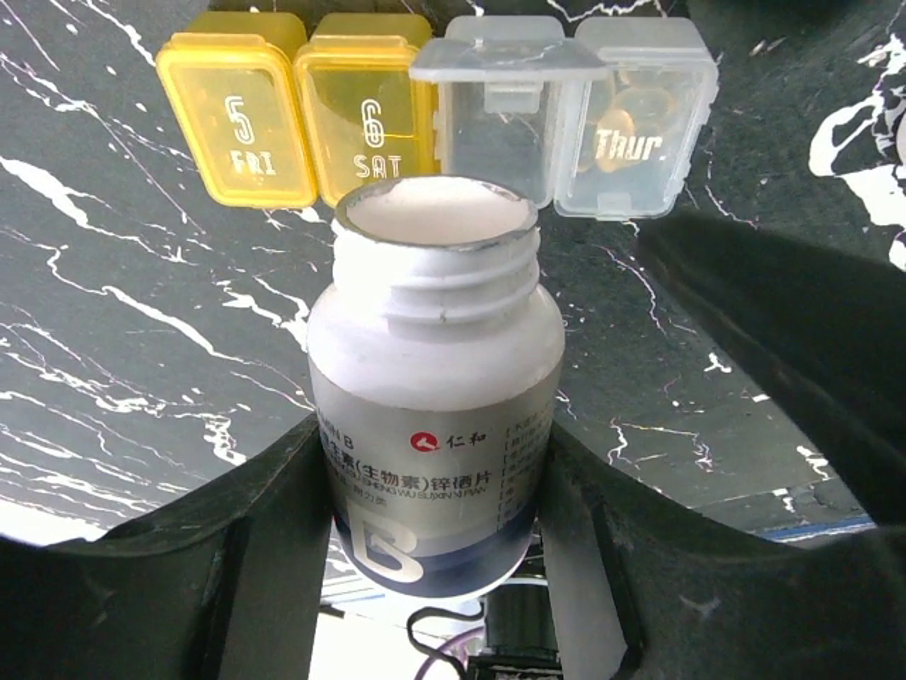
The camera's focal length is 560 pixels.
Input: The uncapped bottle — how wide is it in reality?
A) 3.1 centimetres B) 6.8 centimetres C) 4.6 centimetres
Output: C
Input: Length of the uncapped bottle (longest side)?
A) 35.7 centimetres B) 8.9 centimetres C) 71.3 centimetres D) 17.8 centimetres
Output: B
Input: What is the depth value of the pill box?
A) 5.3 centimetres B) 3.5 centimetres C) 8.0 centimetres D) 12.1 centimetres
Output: D
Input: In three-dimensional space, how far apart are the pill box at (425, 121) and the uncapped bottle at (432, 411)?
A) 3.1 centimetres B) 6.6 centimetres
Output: B
